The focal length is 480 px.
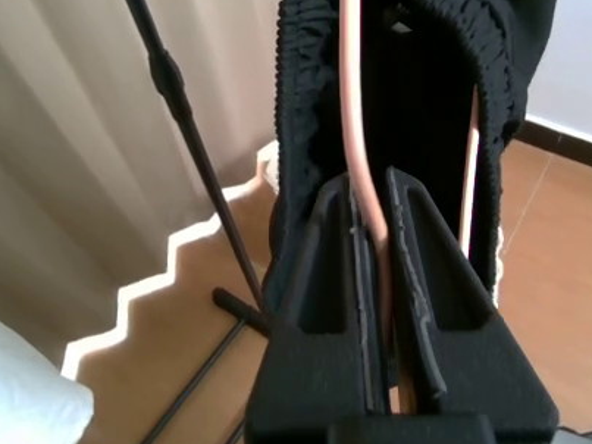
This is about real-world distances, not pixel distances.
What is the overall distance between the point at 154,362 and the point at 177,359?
0.185 ft

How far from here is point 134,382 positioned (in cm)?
121.1

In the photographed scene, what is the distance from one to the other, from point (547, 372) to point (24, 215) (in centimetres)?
118.6

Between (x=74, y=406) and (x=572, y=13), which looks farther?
(x=572, y=13)

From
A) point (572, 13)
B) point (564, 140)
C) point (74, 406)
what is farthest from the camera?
point (564, 140)

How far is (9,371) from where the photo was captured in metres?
0.659

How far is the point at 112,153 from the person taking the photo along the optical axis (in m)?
1.102

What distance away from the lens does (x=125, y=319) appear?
1326mm

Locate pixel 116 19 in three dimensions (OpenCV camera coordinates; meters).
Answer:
(-0.354, -0.403, 0.964)

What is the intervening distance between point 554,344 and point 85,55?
1.216 metres

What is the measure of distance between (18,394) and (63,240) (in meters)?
0.482

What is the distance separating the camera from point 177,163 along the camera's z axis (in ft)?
4.217

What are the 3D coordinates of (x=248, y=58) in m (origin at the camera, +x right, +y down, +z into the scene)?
(-0.129, -0.463, 1.347)

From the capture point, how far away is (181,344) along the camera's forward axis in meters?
1.255

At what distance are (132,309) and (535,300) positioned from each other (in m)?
1.074

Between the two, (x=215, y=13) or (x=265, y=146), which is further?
(x=265, y=146)

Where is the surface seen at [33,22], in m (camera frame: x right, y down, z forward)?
(-0.446, -0.340, 0.836)

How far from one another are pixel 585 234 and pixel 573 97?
385mm

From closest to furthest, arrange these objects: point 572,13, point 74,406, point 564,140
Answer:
point 74,406
point 572,13
point 564,140

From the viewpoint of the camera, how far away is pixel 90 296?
1227 mm

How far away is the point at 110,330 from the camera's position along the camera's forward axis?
1321mm

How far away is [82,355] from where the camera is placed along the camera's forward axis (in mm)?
1275
